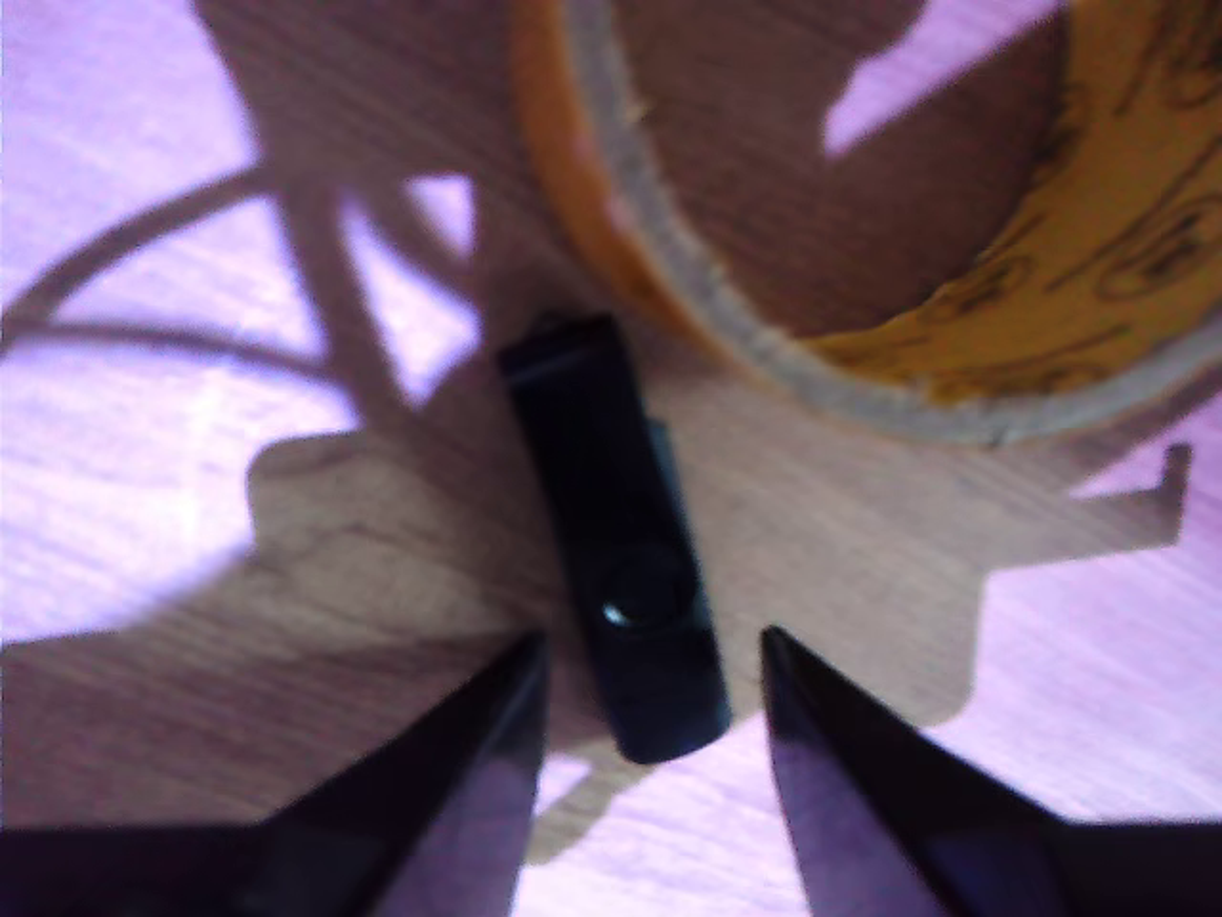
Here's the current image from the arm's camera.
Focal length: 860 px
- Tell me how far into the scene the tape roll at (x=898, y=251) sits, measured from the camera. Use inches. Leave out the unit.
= 5.2
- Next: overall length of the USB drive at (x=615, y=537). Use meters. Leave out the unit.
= 0.069
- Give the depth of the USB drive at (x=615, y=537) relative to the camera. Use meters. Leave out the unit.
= 0.122
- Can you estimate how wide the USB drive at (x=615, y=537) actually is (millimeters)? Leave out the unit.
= 18
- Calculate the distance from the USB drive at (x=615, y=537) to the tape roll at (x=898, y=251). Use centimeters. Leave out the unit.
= 6.1
